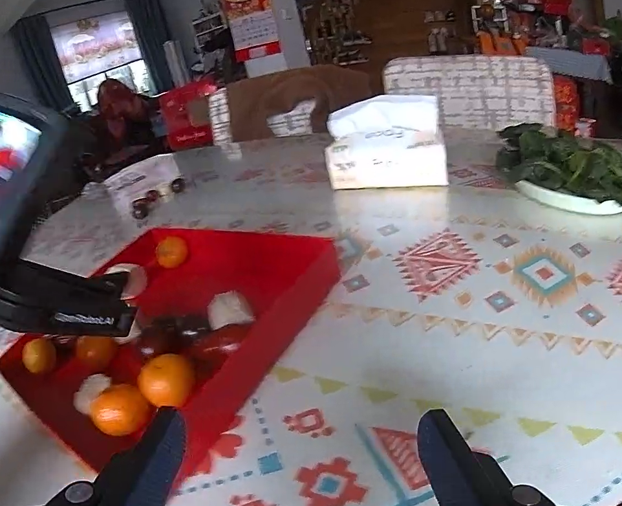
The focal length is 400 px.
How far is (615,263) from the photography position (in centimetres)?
26.7

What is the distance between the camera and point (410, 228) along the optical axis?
14.76 inches

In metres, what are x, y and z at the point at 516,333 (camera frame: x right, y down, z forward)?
(0.135, 0.049, 0.231)

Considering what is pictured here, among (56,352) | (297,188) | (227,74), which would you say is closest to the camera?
(56,352)

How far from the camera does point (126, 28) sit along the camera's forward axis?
5.481 metres

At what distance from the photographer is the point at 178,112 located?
108.27 inches

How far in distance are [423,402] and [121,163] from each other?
141.49 inches

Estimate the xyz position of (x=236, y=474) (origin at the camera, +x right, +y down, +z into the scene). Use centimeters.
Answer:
(-4.0, 11.7, 18.5)

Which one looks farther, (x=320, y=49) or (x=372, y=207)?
(x=320, y=49)

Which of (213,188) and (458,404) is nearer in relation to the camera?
(458,404)

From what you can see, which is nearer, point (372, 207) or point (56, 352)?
point (56, 352)

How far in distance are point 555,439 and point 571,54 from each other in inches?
112.82

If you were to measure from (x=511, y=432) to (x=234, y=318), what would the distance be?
0.620 feet

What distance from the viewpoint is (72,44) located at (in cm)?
470.7

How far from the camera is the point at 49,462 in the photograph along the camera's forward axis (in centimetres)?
20.5

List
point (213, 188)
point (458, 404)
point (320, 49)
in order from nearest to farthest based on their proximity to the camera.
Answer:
point (458, 404) → point (213, 188) → point (320, 49)

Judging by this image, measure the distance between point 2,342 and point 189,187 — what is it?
39.5 centimetres

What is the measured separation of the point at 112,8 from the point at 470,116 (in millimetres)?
6871

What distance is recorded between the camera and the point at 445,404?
0.651 feet

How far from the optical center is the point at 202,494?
17.7cm

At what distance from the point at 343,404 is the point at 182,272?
235mm

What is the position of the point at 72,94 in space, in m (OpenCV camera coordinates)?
(-3.523, -2.529, 4.891)

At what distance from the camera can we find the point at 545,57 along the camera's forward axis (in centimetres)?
211.5
